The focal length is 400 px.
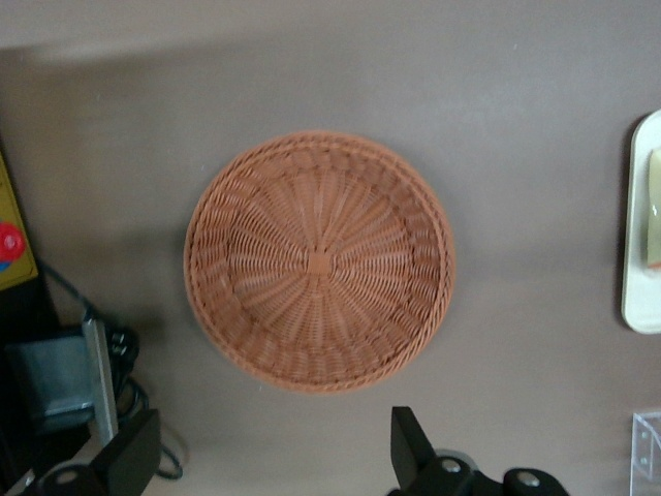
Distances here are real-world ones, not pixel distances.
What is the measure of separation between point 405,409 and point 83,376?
1.502ft

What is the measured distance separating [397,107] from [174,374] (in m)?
0.435

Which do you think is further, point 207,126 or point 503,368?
point 503,368

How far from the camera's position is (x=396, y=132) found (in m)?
0.453

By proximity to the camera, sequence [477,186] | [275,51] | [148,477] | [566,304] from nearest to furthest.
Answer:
[148,477]
[275,51]
[477,186]
[566,304]

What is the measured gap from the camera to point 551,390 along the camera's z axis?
526 millimetres

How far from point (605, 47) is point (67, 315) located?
2.312 feet

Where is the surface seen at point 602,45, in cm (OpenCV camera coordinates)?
(29.1, -22.4, 43.1)

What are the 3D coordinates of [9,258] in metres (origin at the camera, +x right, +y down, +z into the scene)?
(-0.351, 0.006, 0.432)

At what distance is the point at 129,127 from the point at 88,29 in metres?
0.107

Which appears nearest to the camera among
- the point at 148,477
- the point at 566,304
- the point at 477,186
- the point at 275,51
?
the point at 148,477

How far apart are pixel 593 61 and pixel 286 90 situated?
1.106 feet

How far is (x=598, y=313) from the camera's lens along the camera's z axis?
1.643 feet

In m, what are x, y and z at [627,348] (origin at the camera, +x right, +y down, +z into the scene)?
(0.378, 0.123, 0.511)

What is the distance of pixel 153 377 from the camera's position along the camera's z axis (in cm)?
52.7

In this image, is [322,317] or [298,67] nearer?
[298,67]

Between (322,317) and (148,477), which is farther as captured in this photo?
(322,317)

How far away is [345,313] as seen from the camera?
0.492 m

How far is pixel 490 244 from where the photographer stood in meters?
0.482

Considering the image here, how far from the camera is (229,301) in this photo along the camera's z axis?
1.568 feet

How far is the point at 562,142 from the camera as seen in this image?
1.490 ft

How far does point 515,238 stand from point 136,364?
506mm

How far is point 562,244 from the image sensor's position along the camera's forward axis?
1.579 ft
